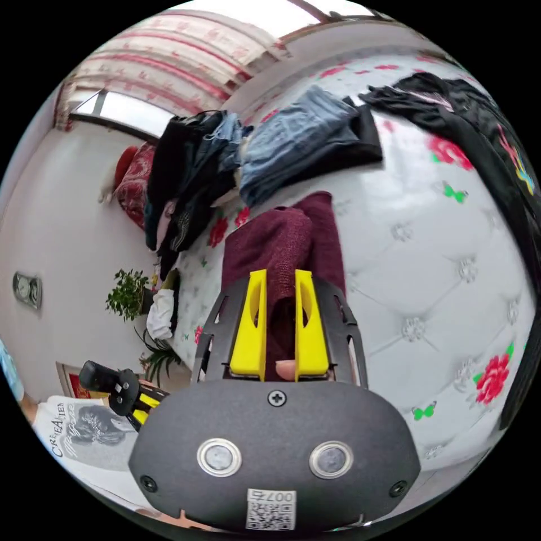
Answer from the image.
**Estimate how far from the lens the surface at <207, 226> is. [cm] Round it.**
74 cm.

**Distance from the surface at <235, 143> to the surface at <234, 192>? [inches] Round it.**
roughly 7 in

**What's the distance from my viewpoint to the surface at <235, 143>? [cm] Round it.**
Looks like 42 cm.

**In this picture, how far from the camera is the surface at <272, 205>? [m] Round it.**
The camera is 0.43 m from the surface at <272, 205>.

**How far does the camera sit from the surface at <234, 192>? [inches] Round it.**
The surface at <234, 192> sits about 22 in away.

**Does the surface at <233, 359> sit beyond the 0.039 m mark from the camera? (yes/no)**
Yes.

